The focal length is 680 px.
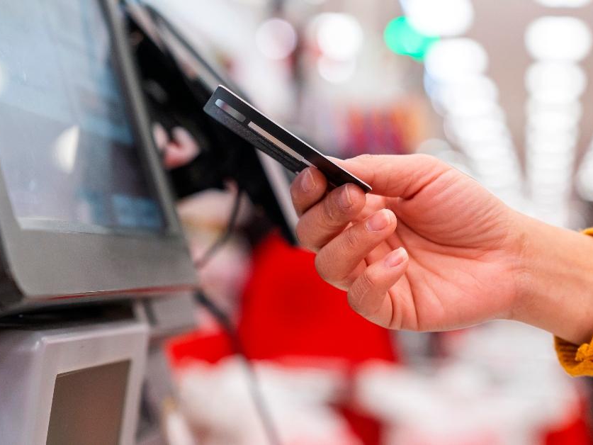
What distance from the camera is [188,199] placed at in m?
1.21

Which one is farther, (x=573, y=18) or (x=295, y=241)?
(x=573, y=18)

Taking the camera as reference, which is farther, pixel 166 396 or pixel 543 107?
pixel 543 107

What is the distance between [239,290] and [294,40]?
1384 mm

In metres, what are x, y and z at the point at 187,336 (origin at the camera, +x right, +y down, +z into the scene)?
(-0.28, 0.29, 1.74)

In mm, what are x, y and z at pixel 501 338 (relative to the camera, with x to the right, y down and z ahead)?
(1090, 617, 3622)

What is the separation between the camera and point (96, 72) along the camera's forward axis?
0.80m

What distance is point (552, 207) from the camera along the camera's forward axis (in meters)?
19.5

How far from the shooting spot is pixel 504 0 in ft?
20.6

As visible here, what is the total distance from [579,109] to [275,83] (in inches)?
340

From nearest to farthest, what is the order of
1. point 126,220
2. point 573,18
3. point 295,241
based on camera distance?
point 126,220 → point 295,241 → point 573,18

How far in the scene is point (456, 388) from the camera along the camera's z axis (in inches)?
80.8

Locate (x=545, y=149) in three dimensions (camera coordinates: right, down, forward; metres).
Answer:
(4.64, -1.37, 12.69)

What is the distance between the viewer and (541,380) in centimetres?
237

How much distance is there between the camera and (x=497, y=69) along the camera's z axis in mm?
8306

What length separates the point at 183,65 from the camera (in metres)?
0.87

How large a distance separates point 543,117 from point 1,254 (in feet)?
35.6

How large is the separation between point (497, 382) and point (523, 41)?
227 inches

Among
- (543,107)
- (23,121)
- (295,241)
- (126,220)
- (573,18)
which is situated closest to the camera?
(23,121)

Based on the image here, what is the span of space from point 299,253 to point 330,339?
0.89 ft

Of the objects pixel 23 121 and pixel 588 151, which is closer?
pixel 23 121

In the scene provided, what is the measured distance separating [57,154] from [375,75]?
3.80m

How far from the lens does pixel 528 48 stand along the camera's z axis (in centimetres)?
748
